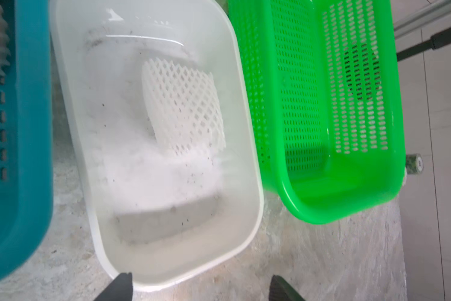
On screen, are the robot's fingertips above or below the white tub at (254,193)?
below
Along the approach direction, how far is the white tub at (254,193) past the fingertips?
about 116 mm
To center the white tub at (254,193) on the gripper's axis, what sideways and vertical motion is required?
right 54 mm, down 35 mm
